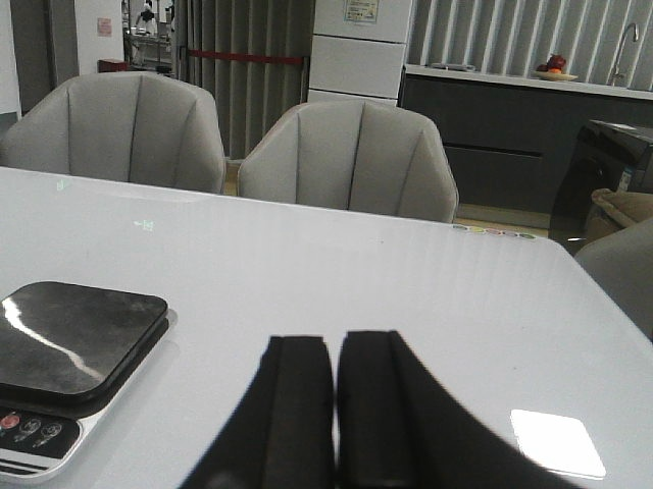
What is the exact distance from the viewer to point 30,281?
0.552 meters

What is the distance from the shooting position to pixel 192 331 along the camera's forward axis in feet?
1.602

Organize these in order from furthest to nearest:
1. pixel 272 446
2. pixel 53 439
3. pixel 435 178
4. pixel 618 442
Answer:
pixel 435 178, pixel 618 442, pixel 53 439, pixel 272 446

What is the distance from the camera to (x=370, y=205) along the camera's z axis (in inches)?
46.05

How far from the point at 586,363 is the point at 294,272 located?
13.23 inches

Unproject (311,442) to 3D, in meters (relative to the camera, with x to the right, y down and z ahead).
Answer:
(-0.002, 0.034, 0.081)

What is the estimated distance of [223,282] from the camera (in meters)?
0.593

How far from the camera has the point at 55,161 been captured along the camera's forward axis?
115.4 cm

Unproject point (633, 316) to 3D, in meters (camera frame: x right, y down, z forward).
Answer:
(0.449, 0.122, 0.736)

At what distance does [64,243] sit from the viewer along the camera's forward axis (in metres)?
0.651

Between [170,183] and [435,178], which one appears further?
[170,183]

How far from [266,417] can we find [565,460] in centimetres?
37.5

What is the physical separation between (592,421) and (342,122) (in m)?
0.887

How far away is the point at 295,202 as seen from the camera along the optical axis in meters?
1.174

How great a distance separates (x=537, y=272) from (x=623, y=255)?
138mm

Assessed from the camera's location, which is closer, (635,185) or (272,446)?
(272,446)

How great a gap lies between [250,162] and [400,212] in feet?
1.155

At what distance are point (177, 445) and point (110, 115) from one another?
1.025 m

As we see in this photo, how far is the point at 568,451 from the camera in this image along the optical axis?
388mm

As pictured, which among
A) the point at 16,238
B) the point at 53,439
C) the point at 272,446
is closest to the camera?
the point at 272,446

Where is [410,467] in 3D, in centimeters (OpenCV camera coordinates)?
(1.3, 3.5, 7.6)

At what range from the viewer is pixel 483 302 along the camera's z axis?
24.09 inches
